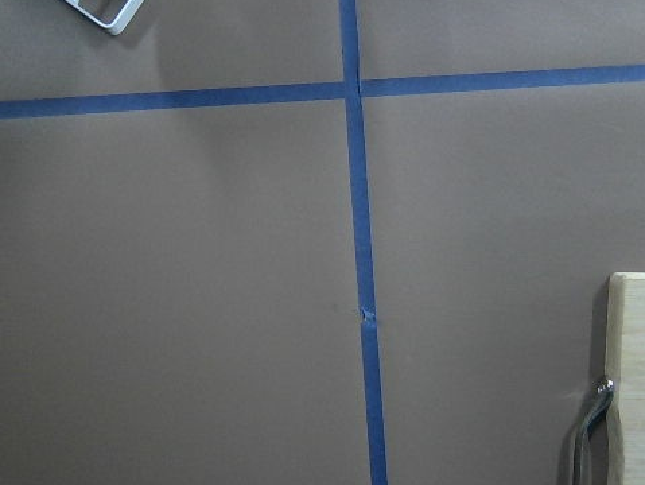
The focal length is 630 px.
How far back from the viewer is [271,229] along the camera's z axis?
0.374 m

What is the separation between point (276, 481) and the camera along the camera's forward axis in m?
0.377

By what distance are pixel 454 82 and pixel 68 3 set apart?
0.230 meters

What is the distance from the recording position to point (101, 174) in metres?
0.370

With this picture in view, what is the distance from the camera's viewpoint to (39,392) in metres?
0.371

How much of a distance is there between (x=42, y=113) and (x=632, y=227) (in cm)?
35.9

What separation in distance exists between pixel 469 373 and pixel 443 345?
24mm

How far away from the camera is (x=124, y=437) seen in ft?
1.226

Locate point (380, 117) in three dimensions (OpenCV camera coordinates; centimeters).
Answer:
(3.5, -7.4, 37.5)

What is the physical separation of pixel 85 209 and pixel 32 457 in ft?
0.493

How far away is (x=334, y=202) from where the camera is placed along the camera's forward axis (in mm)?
375

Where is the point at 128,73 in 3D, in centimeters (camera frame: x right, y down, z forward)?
(-11.3, -9.8, 36.9)

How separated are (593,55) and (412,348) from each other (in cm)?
20.9

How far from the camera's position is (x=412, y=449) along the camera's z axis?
0.380 m

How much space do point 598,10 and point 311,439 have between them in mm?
313

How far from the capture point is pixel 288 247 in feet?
1.230

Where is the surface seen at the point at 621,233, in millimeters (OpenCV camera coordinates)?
(184, -5, 382)

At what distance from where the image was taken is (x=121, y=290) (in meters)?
0.372
